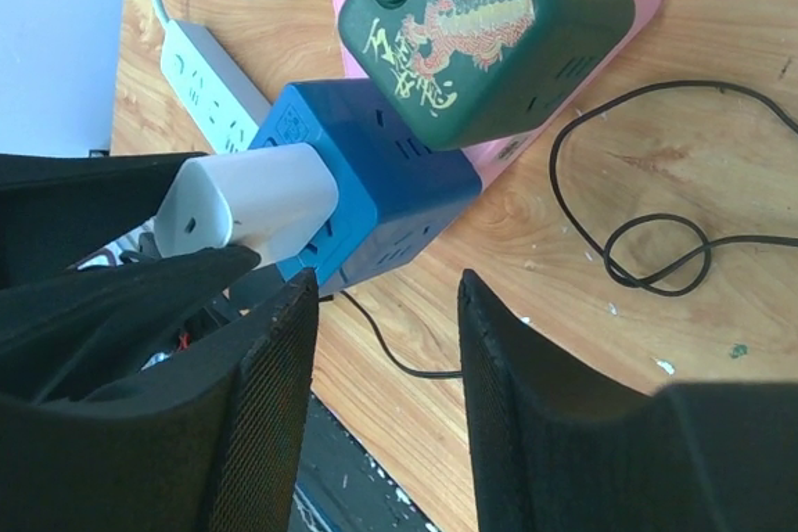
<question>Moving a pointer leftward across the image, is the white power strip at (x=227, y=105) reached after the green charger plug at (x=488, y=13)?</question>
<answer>Yes.</answer>
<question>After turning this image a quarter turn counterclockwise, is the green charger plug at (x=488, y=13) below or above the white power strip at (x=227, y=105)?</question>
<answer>Above.</answer>
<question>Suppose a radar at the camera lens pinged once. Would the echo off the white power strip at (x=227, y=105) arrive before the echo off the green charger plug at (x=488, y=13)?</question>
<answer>No.</answer>
